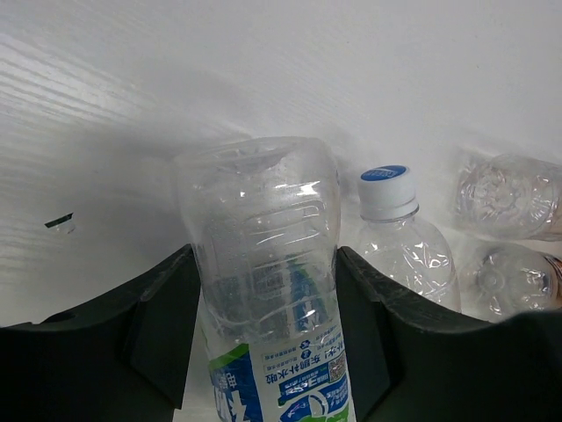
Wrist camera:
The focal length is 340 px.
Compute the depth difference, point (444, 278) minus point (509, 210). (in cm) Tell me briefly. Looks like -5.2 cm.
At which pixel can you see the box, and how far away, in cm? I can't see the box here.
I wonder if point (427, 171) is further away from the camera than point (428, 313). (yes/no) yes
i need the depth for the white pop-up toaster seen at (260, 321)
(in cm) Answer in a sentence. This image doesn't seem to have a white pop-up toaster in it.
